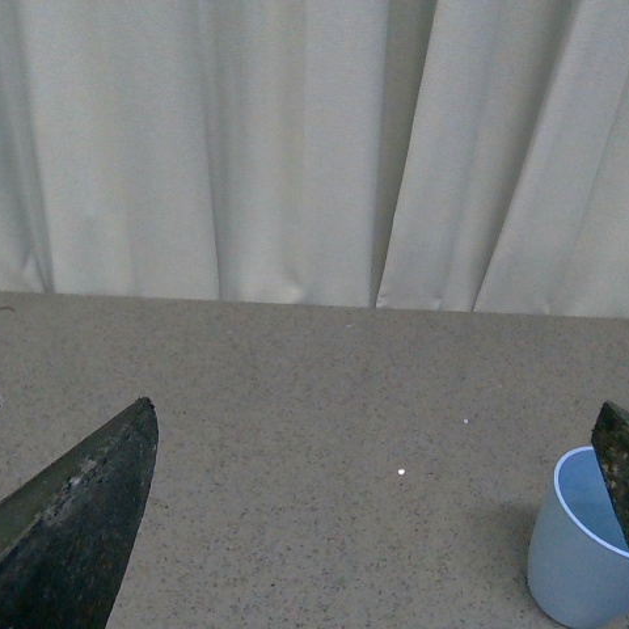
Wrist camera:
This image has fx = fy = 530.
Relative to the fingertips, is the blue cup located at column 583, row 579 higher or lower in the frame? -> Lower
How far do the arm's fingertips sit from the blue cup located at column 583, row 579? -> Approximately 0.285 m
